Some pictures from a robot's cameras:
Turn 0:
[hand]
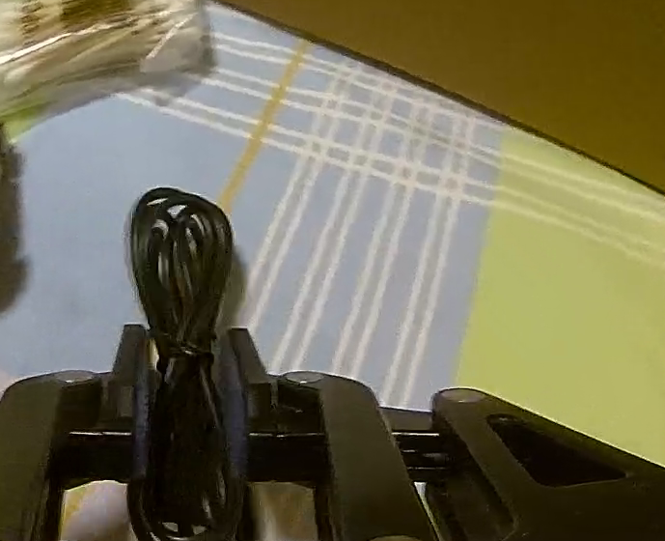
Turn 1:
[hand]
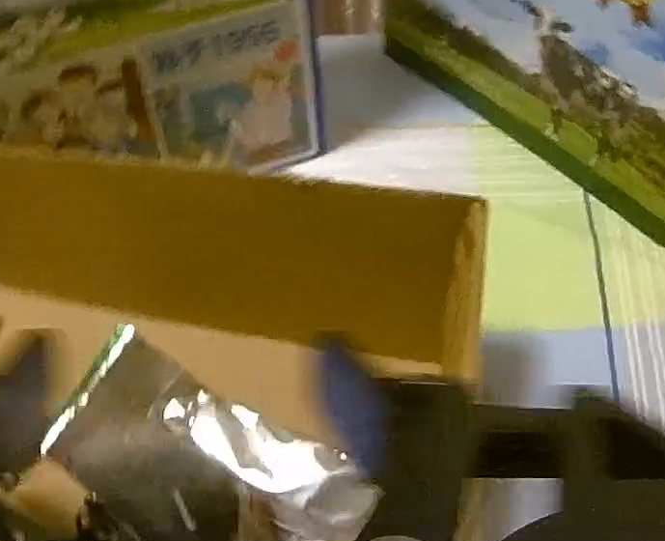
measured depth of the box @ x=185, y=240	336 millimetres
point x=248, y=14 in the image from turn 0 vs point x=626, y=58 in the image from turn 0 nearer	point x=626, y=58 in the image from turn 0
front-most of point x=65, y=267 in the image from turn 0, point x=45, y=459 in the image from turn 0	point x=45, y=459 in the image from turn 0
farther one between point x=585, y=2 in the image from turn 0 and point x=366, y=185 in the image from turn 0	point x=366, y=185 in the image from turn 0
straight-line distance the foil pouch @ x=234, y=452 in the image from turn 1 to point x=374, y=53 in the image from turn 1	365 millimetres
